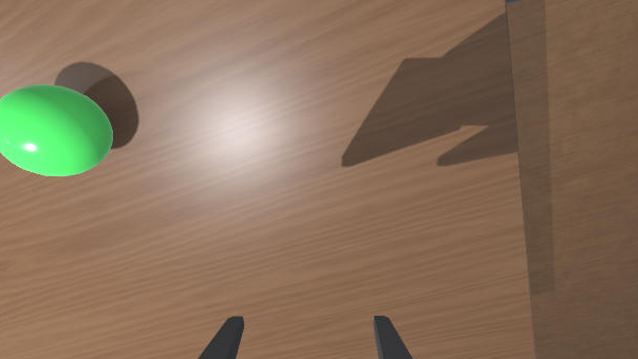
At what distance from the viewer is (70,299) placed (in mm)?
288

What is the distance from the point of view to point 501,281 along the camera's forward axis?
25.1 centimetres

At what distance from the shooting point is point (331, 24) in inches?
6.71

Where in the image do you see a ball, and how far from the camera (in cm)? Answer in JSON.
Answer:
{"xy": [51, 130], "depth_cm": 15.6}

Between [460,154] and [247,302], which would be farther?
[247,302]

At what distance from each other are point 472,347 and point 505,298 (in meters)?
0.074

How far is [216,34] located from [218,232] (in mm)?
154

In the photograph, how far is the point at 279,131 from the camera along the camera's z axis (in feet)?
0.658

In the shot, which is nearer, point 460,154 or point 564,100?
point 460,154

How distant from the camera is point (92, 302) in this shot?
28.9cm

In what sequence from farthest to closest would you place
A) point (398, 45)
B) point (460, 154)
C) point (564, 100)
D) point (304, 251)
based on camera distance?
1. point (564, 100)
2. point (304, 251)
3. point (460, 154)
4. point (398, 45)

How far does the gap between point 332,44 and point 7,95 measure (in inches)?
7.32

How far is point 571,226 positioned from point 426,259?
141.5cm

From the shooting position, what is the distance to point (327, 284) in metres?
0.262

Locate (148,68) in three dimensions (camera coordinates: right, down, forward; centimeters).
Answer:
(-11.3, -7.4, 18.6)

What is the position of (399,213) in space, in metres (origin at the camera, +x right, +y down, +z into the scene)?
(0.065, 0.028, 0.225)

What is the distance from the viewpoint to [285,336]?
0.297m

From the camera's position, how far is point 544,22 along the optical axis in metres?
0.905
